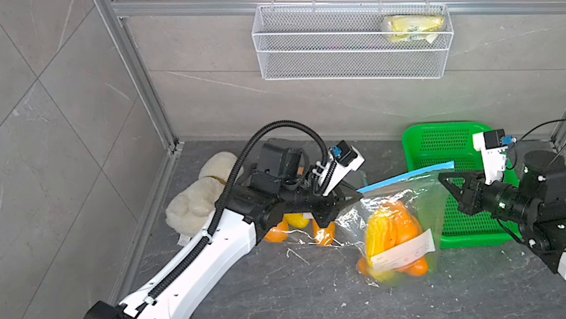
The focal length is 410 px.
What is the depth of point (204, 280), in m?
0.49
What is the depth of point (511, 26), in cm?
99.9
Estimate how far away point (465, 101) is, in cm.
115.5
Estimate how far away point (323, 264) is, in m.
0.97
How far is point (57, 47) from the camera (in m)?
0.80
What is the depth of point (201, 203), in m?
0.93
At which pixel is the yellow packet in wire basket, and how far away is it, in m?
(404, 28), 0.864 m
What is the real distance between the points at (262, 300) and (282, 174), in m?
0.42
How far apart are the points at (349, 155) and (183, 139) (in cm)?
79.0
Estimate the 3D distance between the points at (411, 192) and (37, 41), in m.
0.74
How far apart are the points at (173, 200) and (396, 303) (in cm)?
57.0
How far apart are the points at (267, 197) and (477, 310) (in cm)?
57.8
